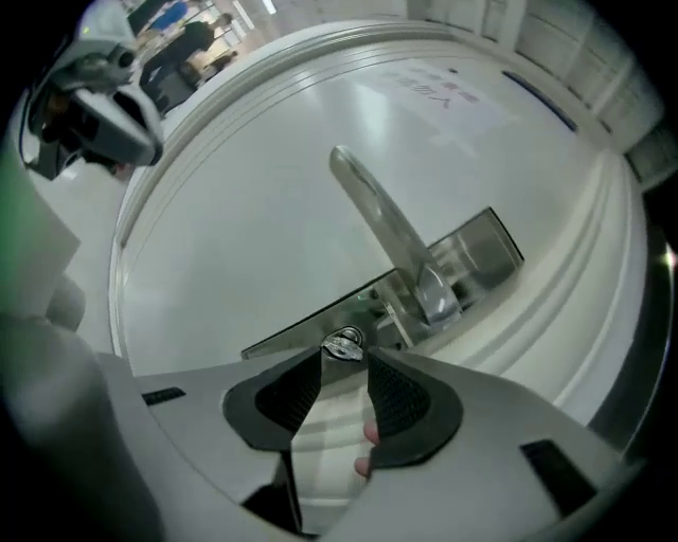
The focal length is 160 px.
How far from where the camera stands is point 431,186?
0.149 meters

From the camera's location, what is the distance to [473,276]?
12.1 cm

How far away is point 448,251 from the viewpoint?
0.131 meters

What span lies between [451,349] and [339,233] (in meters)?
0.151

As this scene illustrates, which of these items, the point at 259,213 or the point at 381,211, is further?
the point at 259,213

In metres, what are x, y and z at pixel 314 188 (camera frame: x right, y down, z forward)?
(-0.031, -0.097, 0.179)

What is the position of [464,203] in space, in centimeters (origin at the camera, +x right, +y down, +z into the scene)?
(13.3, -7.0, 13.8)

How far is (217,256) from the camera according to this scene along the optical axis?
0.197 meters

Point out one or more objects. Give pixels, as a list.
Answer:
- door lock (342,345)

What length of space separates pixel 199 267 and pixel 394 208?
279 mm

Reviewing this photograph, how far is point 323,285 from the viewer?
0.514ft

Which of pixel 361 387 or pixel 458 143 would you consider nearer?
pixel 361 387

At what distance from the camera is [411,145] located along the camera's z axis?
0.162 m

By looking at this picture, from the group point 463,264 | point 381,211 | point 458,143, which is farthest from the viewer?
point 458,143

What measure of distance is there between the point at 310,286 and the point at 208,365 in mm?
205

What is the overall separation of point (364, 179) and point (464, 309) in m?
0.136

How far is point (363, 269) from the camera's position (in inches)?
5.93

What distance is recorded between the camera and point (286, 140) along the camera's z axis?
8.21 inches
